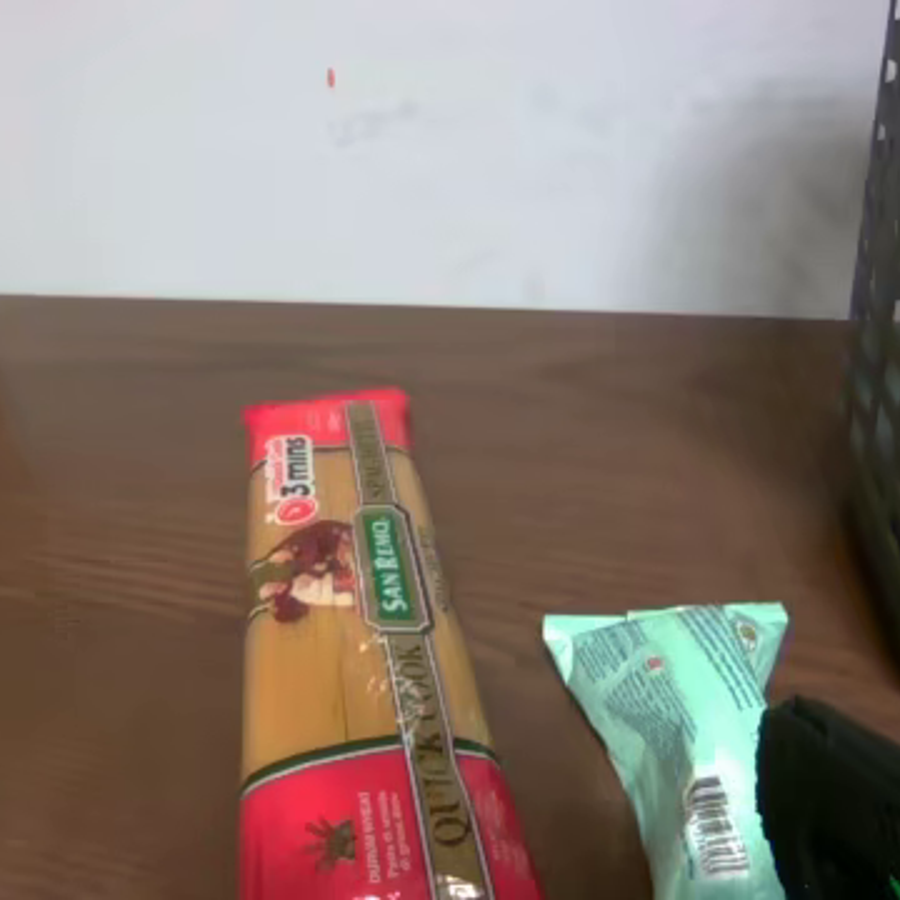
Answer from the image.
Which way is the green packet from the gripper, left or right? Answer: Right.
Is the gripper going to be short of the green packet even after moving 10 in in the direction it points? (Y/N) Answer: N.
